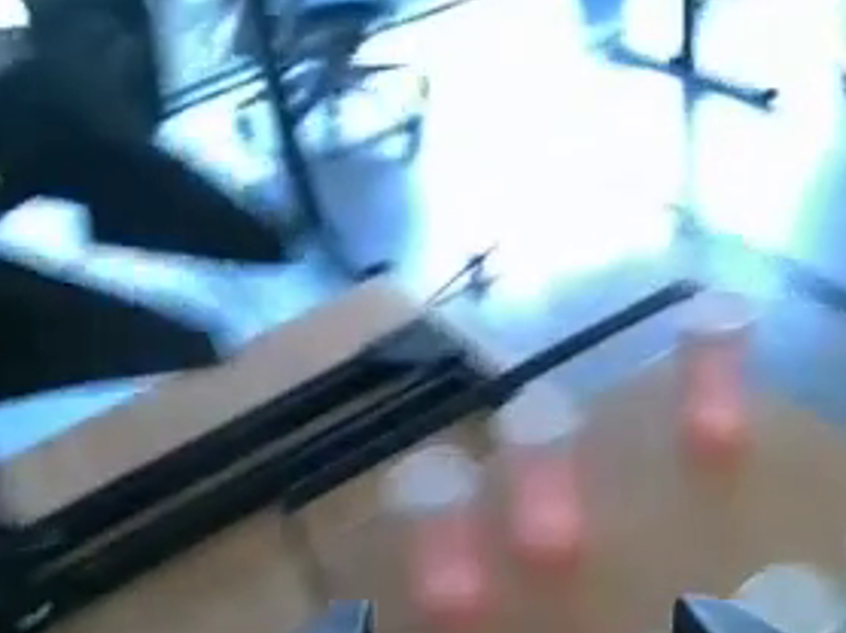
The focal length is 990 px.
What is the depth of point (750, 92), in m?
2.98
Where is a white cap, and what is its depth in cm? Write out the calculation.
Position in the image: (795, 601)
Endpoints: (756, 572), (839, 628)
Size in the image = sqrt((839 - 756)^2 + (628 - 572)^2) = 100 px
Physical size: about 2.5 cm
Depth = focal length * physical size / size in the image = 990 * 2.5 / 100 = 24.8 cm
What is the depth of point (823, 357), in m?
2.00
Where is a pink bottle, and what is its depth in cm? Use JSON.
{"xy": [430, 491], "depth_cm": 31.1}
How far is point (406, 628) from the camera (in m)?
0.35
